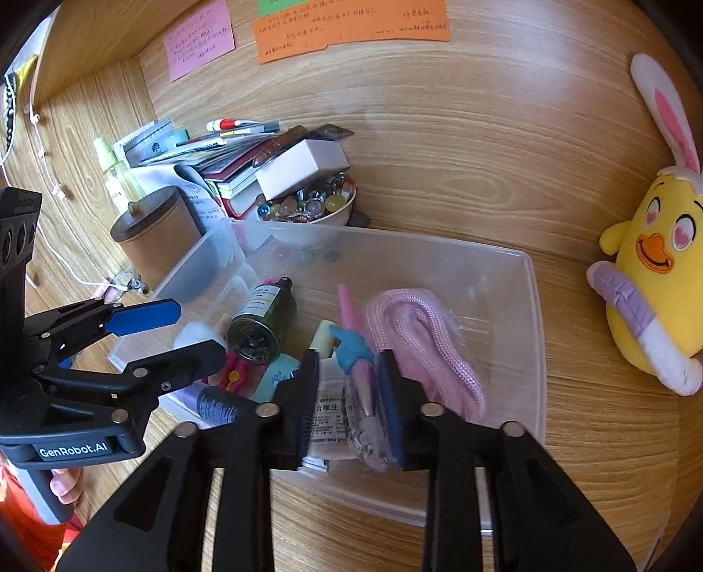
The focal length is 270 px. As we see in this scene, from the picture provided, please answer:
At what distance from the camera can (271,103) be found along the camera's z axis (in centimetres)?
25.9

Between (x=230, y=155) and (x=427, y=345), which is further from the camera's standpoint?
(x=230, y=155)

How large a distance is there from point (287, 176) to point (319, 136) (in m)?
0.051

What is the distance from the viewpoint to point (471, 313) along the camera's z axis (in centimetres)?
20.6

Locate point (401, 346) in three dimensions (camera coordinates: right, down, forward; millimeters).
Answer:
(33, 32, 158)

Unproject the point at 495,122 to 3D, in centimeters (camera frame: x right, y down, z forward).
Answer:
(13.7, -15.6, 18.6)

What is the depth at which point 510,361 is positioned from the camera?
0.472 feet

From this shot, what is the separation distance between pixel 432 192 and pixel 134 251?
1.039 feet

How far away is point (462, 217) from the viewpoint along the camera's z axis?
0.273 meters

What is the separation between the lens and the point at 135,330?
14.2 centimetres

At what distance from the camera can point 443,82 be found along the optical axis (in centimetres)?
18.0

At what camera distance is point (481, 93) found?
6.76 inches

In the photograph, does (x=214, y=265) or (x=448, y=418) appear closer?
(x=448, y=418)

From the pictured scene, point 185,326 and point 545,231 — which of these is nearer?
point 185,326

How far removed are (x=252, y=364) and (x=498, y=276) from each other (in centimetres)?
19.2

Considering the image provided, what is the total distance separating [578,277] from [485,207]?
0.442 feet

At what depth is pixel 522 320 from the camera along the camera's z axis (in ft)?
0.443

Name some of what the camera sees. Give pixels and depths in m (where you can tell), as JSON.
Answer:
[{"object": "pink rope", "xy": [421, 347]}, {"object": "yellow chick plush", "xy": [654, 281]}, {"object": "white pill bottle", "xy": [327, 418], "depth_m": 0.112}, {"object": "clear plastic bin", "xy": [535, 307]}, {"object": "dark green bottle", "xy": [261, 323], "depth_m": 0.167}]
